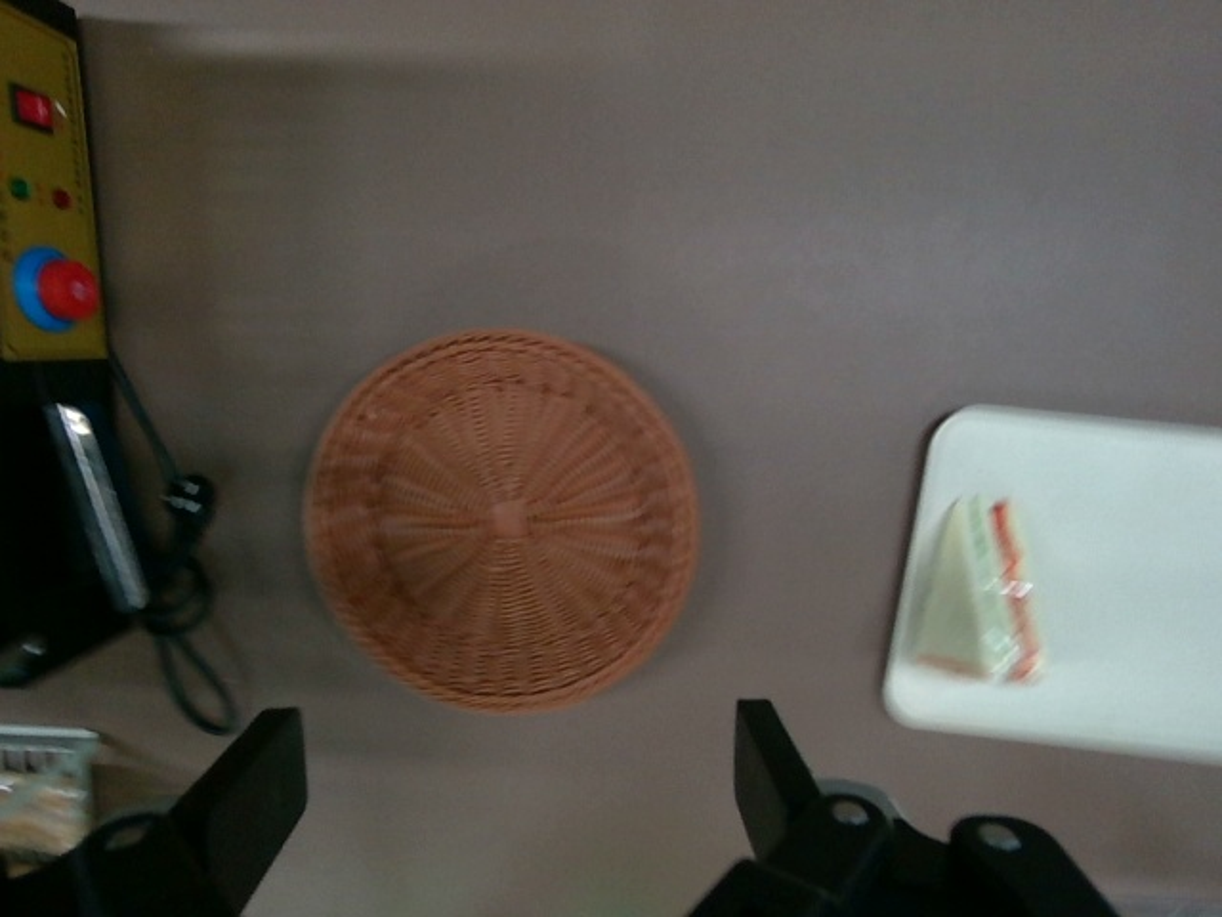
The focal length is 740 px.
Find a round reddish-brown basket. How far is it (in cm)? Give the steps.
Pixel: (503, 526)
Endpoints: (365, 382), (642, 658)
Apparent size = sqrt((642 - 365)**2 + (658 - 382)**2) = 391 px
Physical size ~ 29.2 cm
Distance from the camera = focal length * physical size / apparent size = 740 * 29.2 / 391 = 55.3 cm
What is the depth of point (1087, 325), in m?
0.564
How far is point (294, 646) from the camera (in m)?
0.636
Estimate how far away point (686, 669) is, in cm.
62.5
